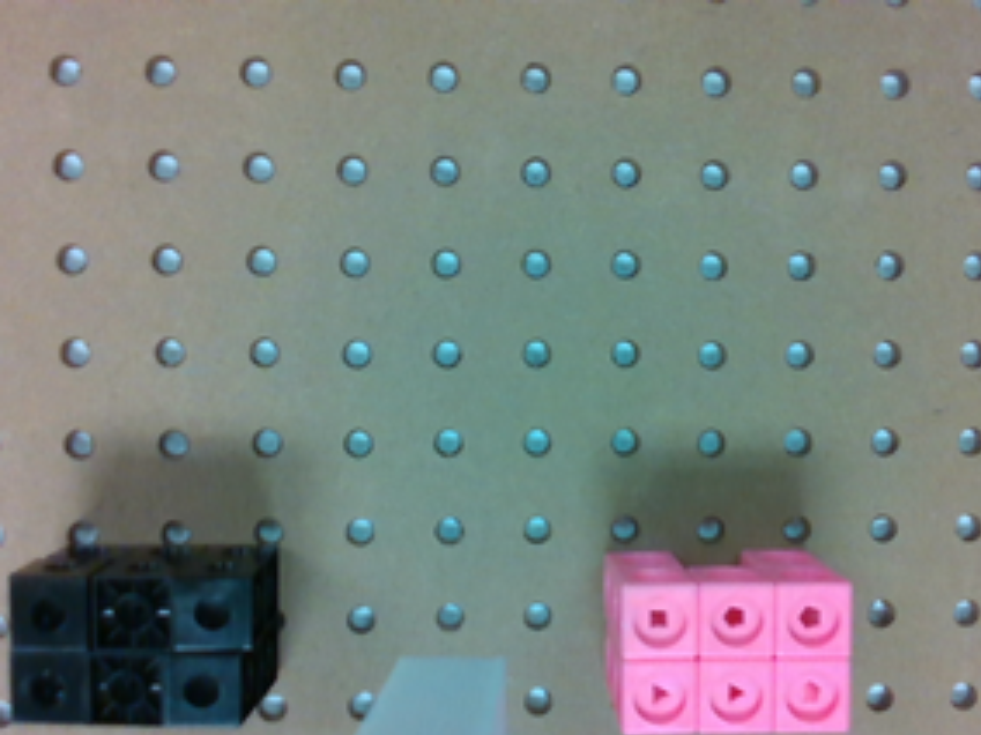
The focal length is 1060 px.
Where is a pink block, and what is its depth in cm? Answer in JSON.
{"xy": [733, 688], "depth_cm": 27.4}
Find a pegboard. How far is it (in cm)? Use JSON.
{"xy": [459, 299], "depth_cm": 29.9}
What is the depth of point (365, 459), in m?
0.30
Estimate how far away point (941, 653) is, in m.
0.32
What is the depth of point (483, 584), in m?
0.31
